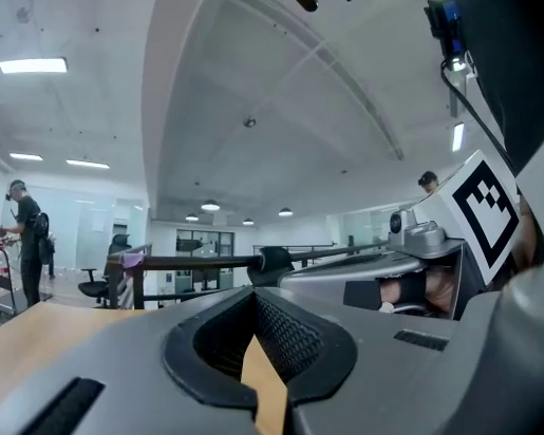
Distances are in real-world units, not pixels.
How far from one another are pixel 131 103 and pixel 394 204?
830.7 cm

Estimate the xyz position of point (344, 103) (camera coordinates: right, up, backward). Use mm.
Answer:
(1374, 2010, -2409)

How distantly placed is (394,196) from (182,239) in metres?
8.394

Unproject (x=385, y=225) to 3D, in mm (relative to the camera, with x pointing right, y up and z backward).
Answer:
(4247, -327, -5475)

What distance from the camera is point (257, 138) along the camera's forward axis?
320.4 centimetres

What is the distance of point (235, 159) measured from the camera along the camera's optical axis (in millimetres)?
3824

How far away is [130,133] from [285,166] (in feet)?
13.882

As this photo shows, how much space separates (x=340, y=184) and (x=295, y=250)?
3082 mm

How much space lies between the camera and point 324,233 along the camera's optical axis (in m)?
6.443

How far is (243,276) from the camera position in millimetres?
6002

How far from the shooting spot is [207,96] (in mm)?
2070

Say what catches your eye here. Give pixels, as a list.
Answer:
- tabletop [24, 346]

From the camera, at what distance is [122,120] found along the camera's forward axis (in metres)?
2.279

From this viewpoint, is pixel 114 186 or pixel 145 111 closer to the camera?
pixel 145 111

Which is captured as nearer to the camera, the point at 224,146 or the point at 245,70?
the point at 245,70

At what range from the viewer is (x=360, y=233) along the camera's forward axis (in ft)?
19.373

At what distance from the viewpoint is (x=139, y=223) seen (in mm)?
4149

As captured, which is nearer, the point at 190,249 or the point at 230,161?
the point at 230,161
